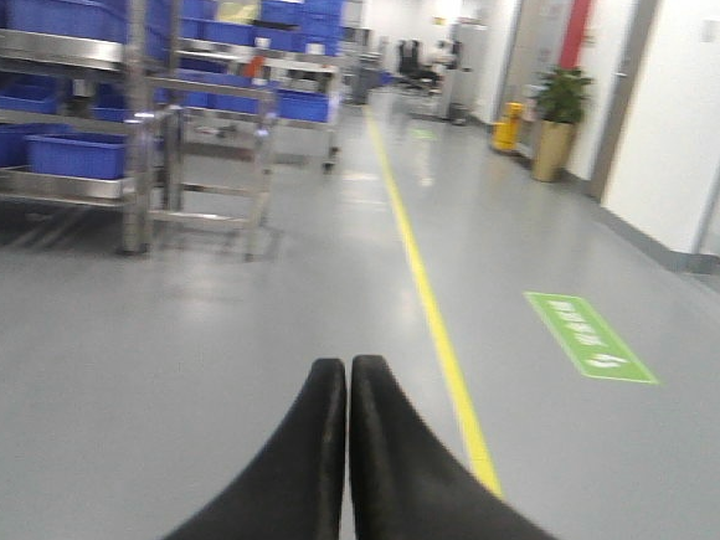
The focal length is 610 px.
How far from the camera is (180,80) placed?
2.543 meters

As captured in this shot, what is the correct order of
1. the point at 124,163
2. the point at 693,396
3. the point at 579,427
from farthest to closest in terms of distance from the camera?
the point at 124,163, the point at 693,396, the point at 579,427

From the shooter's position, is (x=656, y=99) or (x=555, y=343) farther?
(x=656, y=99)

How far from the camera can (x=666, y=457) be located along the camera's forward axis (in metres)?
1.804

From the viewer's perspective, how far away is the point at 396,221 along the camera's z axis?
3733 mm

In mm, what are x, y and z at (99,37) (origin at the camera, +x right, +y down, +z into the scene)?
(-995, -890, 2316)

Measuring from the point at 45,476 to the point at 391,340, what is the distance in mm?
1197

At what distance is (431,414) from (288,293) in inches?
35.55

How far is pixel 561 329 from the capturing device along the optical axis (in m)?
2.545

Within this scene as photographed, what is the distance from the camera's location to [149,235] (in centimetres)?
276.8

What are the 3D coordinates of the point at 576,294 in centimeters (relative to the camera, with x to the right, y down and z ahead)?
(102.4, 11.6, 293.5)

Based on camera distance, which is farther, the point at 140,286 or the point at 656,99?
the point at 656,99

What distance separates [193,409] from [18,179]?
1.418m

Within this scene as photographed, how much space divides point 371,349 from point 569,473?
2.479 ft

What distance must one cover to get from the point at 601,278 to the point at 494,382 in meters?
1.451

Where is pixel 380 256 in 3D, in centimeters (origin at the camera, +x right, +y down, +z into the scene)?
(10.5, -6.9, 309.7)

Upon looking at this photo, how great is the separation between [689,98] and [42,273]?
3.428m

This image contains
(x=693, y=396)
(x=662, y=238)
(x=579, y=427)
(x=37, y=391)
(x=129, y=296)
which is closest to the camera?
(x=37, y=391)

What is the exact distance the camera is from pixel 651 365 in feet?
7.679

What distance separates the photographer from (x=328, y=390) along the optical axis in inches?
3.99

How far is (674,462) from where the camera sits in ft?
5.874

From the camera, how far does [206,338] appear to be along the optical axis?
208.9cm

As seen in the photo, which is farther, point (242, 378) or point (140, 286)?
point (140, 286)
